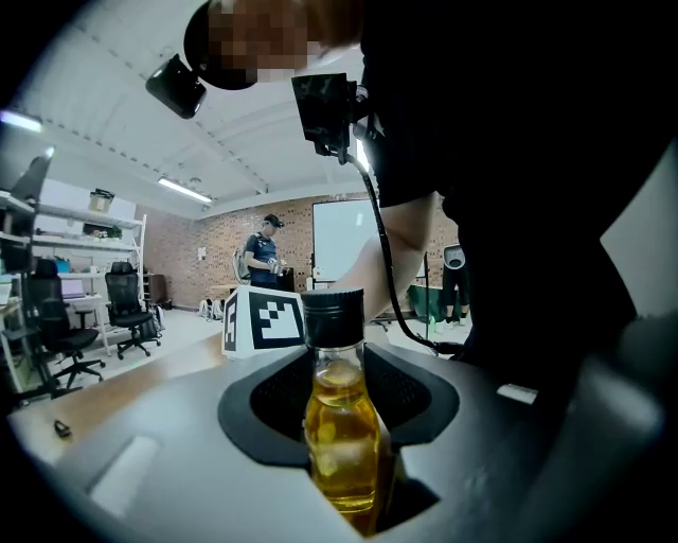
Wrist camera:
Q1. Which of the two, the surface at (207, 188) or the surface at (253, 157), is further from the camera?
A1. surface at (207, 188)

Q2. What's the depth of the surface at (331, 173) in this frame (feet)? A rough figure will do.
A2. 9

Q3. Estimate the camera's range to the surface at (238, 216). (Unit: feet) A rough figure will do.
A3. 11

Q4. For the surface at (315, 229) and the surface at (250, 161), whose distance to the camera is larger?
A4. surface at (250, 161)

Q5. Is it more than 4.9 feet from the camera to the surface at (231, 191)? (yes/no)
A5. yes

Q6. distance from the surface at (207, 188) to the surface at (253, 157) (feet)? A rough figure will do.
A6. 5

